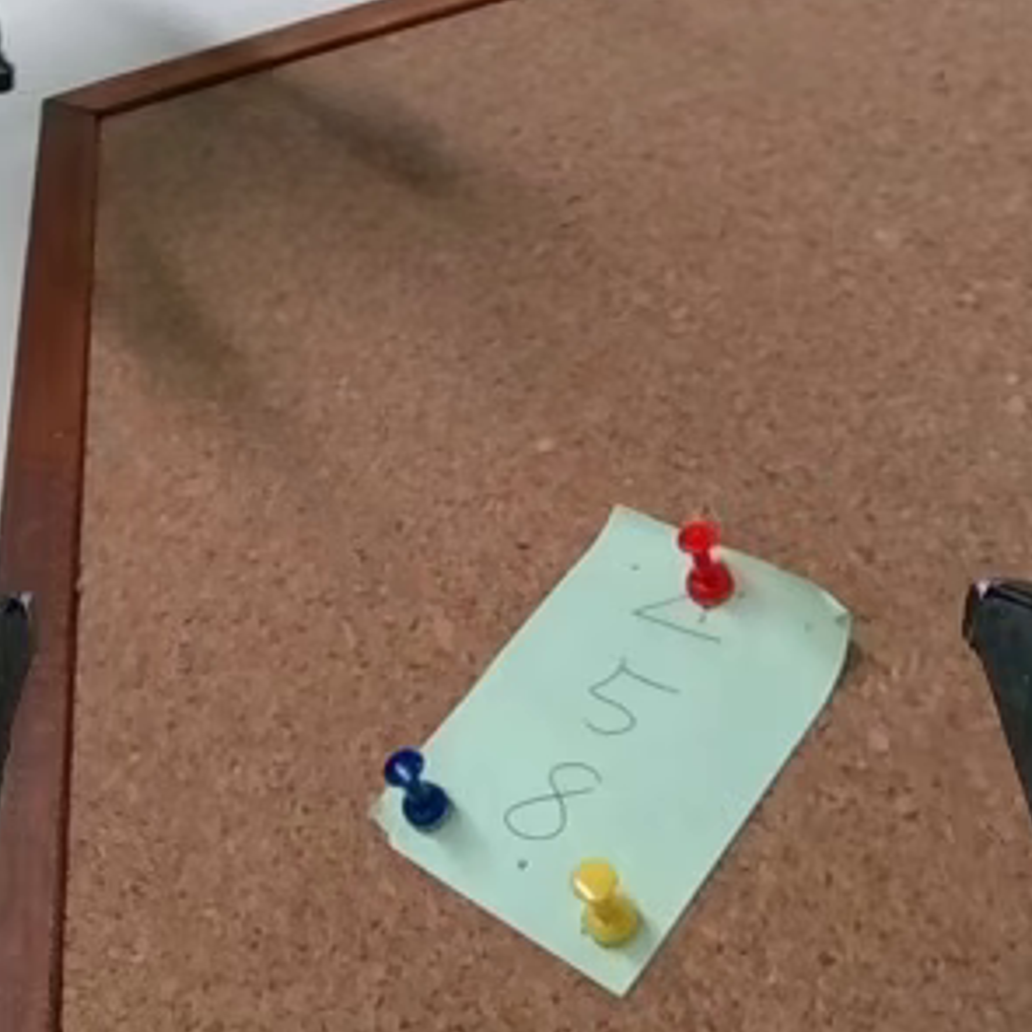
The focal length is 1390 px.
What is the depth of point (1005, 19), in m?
0.32
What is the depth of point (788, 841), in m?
0.20
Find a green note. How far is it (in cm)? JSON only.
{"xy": [620, 736], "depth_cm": 22.0}
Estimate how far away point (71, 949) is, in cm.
22.0
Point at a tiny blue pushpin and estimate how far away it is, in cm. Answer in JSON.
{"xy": [428, 802], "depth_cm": 21.7}
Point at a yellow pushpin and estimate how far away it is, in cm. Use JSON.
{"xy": [606, 918], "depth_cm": 20.0}
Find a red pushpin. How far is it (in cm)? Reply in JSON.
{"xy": [701, 540], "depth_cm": 23.0}
